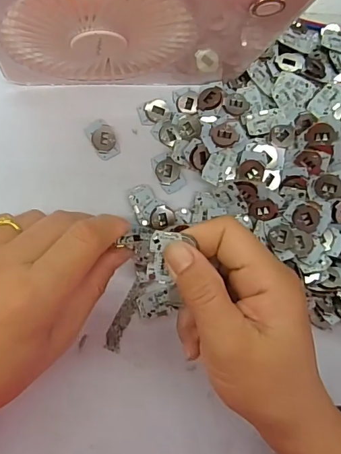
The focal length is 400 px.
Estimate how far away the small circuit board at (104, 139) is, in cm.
30.7
